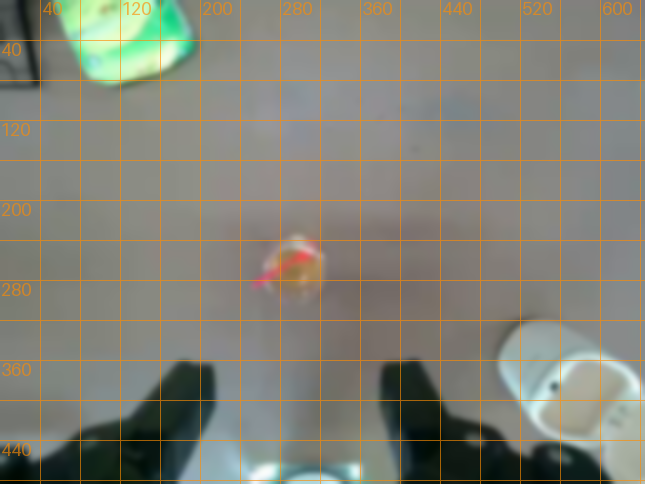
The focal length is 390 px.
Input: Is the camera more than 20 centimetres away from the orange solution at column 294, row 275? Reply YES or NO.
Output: YES
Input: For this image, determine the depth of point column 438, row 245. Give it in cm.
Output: 59.0
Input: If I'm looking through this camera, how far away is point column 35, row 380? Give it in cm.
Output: 64.2
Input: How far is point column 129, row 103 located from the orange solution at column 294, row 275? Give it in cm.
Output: 33.3
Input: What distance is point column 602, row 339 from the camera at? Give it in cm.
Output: 62.8
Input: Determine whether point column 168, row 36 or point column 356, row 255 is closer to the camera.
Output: point column 168, row 36
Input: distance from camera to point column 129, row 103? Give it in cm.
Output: 53.9
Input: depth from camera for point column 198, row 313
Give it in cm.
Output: 61.5
